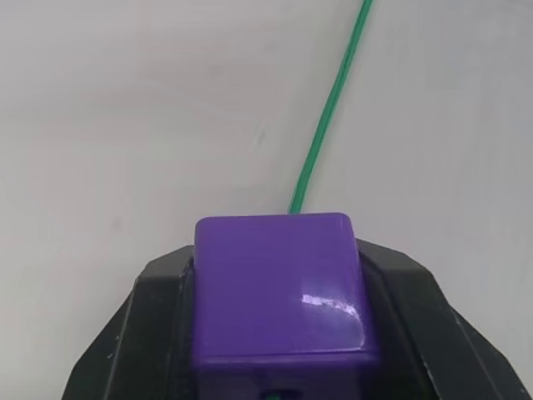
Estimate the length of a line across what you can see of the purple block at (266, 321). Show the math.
Physical span ≈ 2.8 cm
Edge pixels: (194, 324), (371, 317)
Span in pixels = sqrt((371 - 194)^2 + (324 - 317)^2) = 177 px
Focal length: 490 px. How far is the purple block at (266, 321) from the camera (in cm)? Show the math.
Distance = focal length * physical span / span in pixels = 490 * 2.8 / 177 = 7.8 cm
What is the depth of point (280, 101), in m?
0.135
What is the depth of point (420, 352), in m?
0.062
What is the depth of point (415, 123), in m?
0.126
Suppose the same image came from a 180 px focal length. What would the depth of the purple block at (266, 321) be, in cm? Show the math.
Distance = focal length * physical span / span in pixels = 180 * 2.8 / 177 = 2.8 cm
